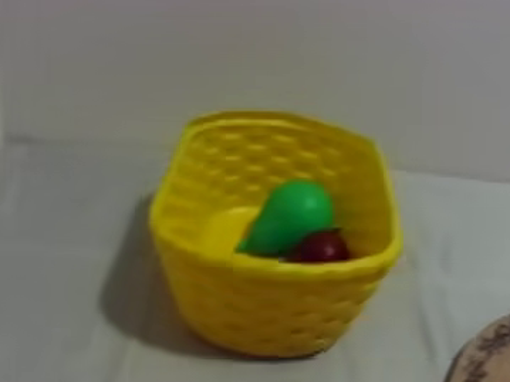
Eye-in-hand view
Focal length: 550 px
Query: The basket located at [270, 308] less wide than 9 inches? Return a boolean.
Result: true
